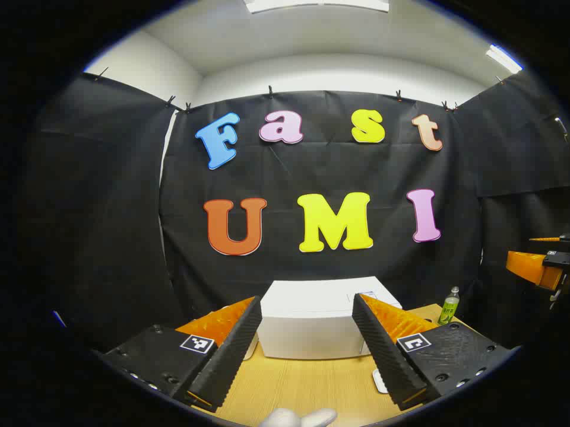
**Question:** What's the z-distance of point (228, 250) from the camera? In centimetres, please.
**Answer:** 83.8 cm.

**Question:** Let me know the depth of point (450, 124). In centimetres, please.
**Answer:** 71.9 cm.

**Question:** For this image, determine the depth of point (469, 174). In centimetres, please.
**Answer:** 65.7 cm.

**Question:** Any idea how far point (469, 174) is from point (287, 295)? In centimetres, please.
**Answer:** 115.6 cm.

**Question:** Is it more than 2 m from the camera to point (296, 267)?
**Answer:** No.

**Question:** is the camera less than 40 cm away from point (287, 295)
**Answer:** No.

